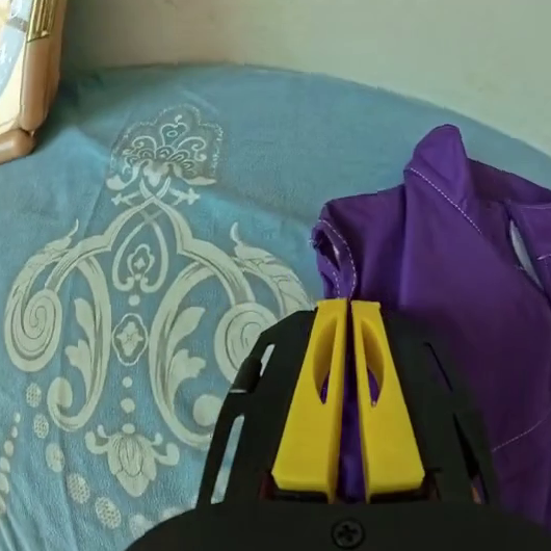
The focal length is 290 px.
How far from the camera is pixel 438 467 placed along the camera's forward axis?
5.1 cm

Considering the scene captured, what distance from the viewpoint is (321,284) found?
0.589ft

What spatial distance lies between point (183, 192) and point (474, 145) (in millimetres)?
306

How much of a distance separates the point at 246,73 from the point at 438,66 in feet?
0.720

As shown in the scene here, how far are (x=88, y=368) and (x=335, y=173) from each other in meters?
0.215

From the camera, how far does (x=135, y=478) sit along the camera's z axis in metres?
0.127

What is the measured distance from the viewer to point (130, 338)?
0.527 feet

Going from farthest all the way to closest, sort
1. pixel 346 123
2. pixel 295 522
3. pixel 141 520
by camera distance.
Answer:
pixel 346 123 > pixel 141 520 > pixel 295 522

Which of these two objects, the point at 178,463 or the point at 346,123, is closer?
the point at 178,463

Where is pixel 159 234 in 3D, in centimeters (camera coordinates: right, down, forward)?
(-7.7, -2.8, 19.1)

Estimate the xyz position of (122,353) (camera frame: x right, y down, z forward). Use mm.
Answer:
(-90, 41, 156)

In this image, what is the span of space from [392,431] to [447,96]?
402 millimetres

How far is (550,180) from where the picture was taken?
0.274m

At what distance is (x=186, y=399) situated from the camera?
148 mm

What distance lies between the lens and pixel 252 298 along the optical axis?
174mm

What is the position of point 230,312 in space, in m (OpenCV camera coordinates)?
(-0.027, 0.021, 0.170)

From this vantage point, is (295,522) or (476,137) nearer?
(295,522)

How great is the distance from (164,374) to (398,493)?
0.445 ft

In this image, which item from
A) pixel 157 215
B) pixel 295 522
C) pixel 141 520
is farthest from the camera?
pixel 157 215

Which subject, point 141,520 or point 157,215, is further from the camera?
point 157,215

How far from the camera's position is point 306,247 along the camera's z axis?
190 mm

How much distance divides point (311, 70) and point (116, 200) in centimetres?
24.9

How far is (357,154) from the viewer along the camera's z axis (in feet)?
0.767
